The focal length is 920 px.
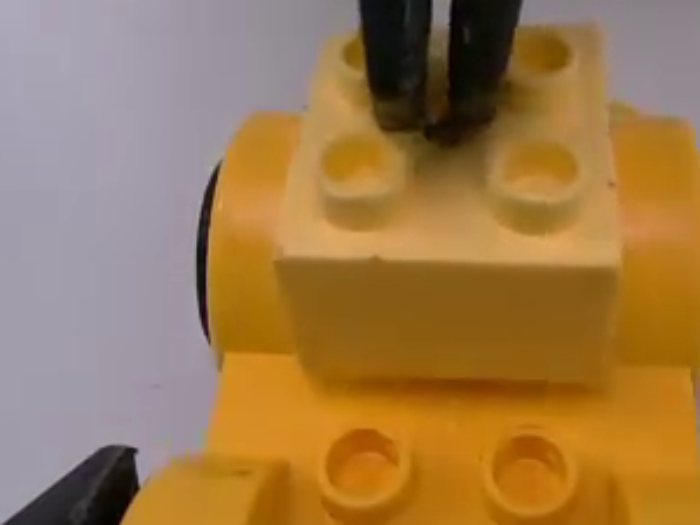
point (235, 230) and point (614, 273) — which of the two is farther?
point (235, 230)

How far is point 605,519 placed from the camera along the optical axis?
88 millimetres

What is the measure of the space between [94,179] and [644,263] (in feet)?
0.307

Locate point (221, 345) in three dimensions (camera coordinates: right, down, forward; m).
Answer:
(-0.014, 0.009, 0.106)

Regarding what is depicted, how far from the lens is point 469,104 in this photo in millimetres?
84

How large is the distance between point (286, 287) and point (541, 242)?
0.079ft

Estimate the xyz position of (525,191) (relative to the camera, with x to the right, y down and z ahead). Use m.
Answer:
(0.017, -0.007, 0.086)

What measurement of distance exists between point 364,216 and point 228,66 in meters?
0.090

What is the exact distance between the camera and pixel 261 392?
0.332 feet

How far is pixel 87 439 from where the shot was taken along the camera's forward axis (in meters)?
0.125

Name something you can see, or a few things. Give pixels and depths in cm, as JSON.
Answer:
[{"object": "pale-yellow studded brick", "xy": [450, 317], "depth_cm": 8.7}]

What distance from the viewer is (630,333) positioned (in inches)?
3.80

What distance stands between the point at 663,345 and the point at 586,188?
2.4 cm

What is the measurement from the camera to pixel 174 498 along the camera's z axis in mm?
85

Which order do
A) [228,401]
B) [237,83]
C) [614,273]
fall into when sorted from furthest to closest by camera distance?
[237,83], [228,401], [614,273]

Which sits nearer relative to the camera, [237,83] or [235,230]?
[235,230]

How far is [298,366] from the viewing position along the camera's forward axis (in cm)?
10.2

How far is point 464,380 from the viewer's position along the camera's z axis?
0.321 feet
